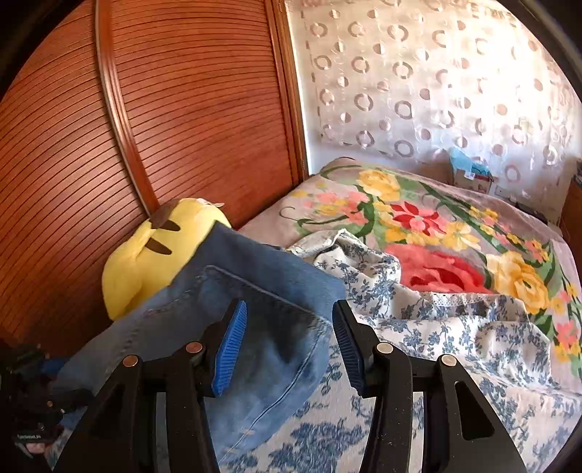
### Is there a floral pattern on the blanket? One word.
Yes

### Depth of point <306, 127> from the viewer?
65.6in

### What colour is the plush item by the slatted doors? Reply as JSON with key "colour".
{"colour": "yellow"}

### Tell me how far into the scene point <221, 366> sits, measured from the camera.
2.9in

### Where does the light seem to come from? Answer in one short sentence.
Daylight comes through the curtain at the back.

